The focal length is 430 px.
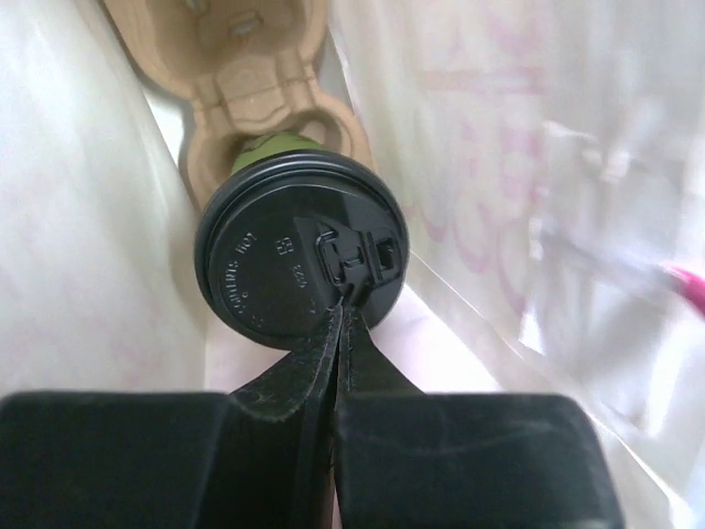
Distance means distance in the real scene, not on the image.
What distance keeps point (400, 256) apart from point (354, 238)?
21 mm

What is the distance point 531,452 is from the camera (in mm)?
31

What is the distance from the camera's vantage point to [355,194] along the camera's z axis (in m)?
0.16

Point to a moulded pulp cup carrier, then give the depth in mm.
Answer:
(259, 77), 235 mm

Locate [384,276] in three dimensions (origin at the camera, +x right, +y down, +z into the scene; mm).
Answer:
(10, 6, 176)

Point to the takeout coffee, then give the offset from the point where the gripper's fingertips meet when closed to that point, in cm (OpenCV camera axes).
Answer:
(297, 258), offset (-1.9, -2.0, 1.7)

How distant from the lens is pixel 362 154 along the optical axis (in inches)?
9.85

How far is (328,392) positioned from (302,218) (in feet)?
0.30

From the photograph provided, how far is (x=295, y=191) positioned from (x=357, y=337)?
0.217 feet

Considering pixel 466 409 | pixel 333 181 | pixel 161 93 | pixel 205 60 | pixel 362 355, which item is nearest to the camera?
pixel 466 409

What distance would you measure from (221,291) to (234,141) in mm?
118

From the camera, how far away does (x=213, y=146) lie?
247 mm

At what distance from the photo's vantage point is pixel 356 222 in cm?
16.5

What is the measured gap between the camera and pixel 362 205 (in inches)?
6.38

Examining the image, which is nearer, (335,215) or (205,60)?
(335,215)

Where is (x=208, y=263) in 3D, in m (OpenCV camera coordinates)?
(-0.055, 0.001, 0.157)

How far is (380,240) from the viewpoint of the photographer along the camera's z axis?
0.17 m

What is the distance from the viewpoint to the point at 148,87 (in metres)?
0.26

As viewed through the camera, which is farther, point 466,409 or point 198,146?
point 198,146
